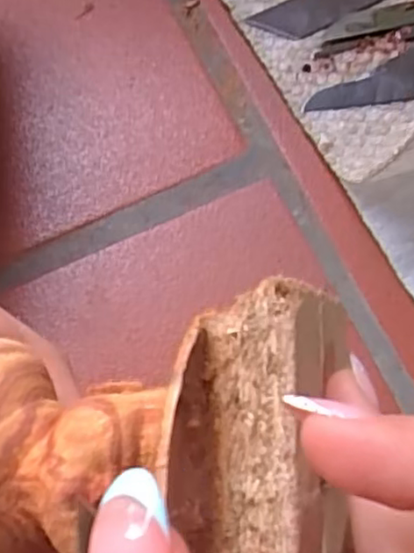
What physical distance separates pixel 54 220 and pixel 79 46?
0.124m

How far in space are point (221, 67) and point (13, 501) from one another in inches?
14.69

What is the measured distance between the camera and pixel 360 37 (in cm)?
46.5

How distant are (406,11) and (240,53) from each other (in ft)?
0.375

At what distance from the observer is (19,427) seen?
14.5 cm

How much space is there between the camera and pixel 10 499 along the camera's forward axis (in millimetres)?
140

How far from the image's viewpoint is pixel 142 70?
1.485 ft

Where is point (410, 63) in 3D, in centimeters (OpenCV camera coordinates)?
(13.3, -13.6, 46.3)

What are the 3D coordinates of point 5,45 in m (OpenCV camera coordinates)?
(-0.132, -0.148, 0.453)

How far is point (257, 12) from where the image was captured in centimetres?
47.0

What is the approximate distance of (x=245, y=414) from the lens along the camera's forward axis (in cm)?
12.3

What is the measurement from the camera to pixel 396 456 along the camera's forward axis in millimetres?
97

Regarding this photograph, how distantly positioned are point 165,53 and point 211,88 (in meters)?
0.039

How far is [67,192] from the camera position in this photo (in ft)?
1.373

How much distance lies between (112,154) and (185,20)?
110 millimetres

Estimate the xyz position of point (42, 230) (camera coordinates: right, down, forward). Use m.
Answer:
(-0.102, -0.027, 0.410)

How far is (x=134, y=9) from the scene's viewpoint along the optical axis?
1.544ft

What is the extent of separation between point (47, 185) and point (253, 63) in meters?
0.158
